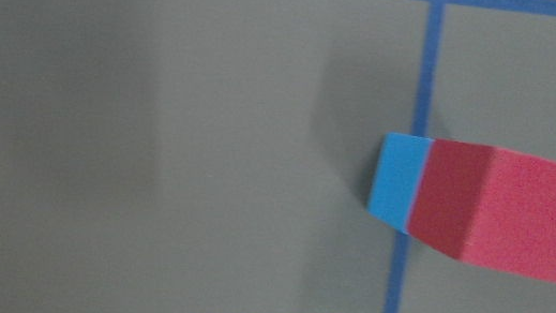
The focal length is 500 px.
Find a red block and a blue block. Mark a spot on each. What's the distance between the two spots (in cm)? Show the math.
Red block: pixel (501, 213), depth ~ 20.8 cm
Blue block: pixel (402, 182), depth ~ 26.6 cm
Offset across the image ~ 2.3 cm
Depth offset = 26.6 - 20.8 = 5.8 cm
Straight-line distance = sqrt(offset across the image**2 + depth offset**2) = sqrt(2.3**2 + 5.8**2) = 6.2 cm
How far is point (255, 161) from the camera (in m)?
0.288
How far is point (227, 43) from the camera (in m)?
0.280
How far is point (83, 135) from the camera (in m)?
0.275
